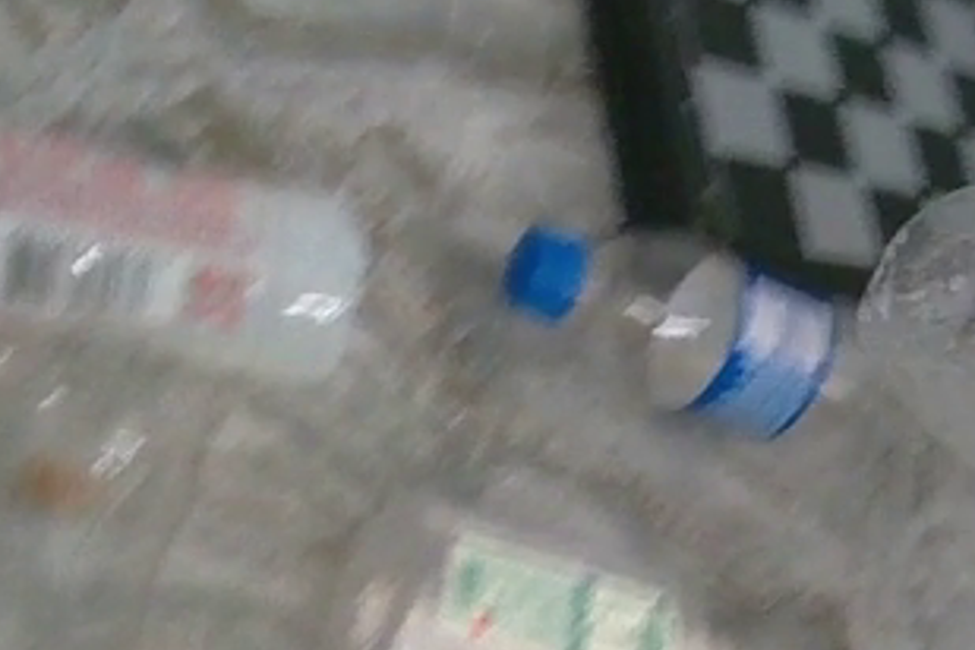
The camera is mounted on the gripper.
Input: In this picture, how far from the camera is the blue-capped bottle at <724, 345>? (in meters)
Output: 0.432 m
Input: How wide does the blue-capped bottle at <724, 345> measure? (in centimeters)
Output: 6.4 cm
